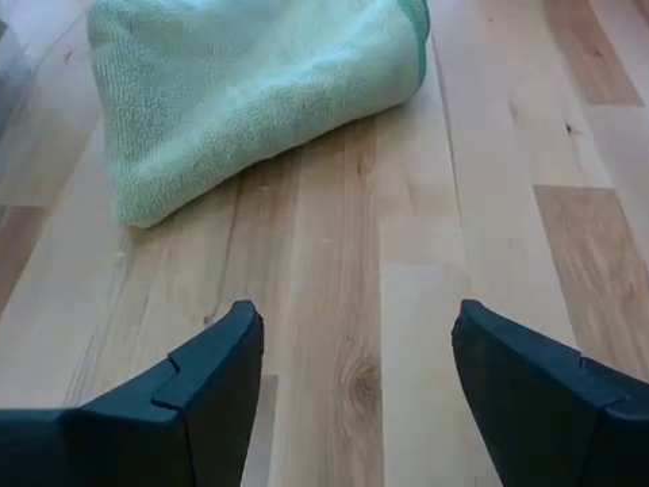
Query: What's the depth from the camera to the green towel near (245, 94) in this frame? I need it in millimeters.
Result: 236 mm
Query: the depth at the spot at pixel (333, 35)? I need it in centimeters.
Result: 26 cm
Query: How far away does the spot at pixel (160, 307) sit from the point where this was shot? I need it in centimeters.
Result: 20 cm
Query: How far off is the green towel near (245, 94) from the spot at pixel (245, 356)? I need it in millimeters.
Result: 184 mm
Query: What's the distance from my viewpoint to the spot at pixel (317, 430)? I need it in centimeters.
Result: 17 cm
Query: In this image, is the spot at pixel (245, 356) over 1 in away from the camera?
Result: yes
